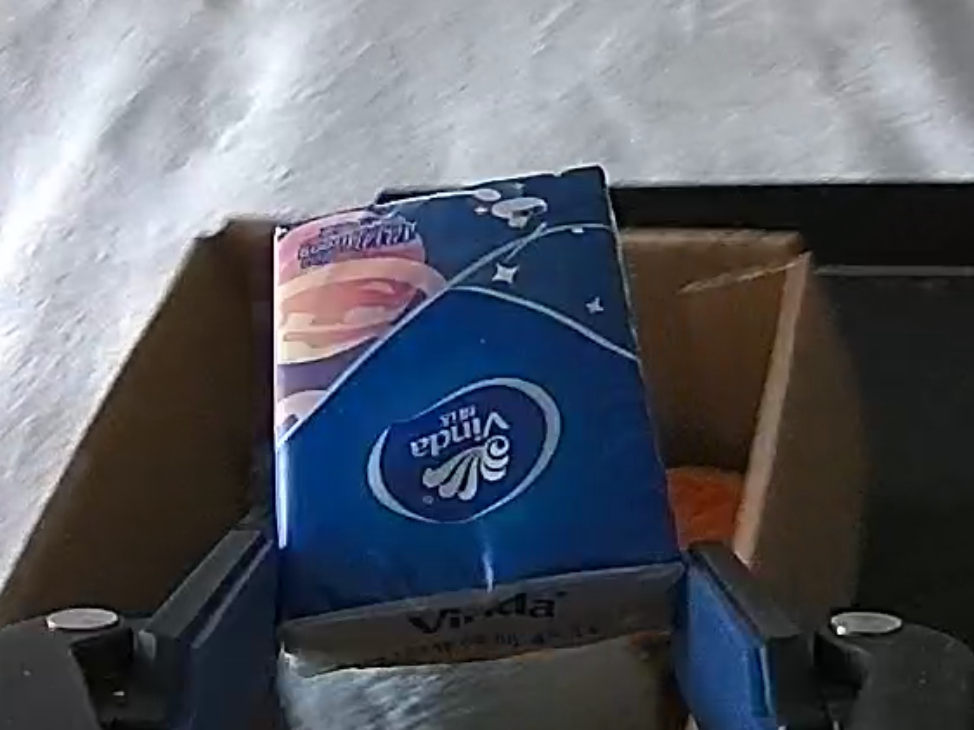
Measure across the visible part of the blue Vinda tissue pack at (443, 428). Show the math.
Physical size ≈ 3.9 cm
Endpoints: (275, 456), (643, 395)
Apparent size = sqrt((643 - 275)^2 + (456 - 395)^2) = 373 px
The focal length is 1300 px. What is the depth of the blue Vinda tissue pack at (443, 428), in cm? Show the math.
Depth = focal length * physical size / apparent size = 1300 * 3.9 / 373 = 13.6 cm
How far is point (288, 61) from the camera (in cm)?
52.6
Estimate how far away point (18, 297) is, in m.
0.47
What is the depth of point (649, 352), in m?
0.28
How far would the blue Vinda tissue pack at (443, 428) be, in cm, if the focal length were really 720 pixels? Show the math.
Depth = focal length * physical size / apparent size = 720 * 3.9 / 373 = 7.5 cm
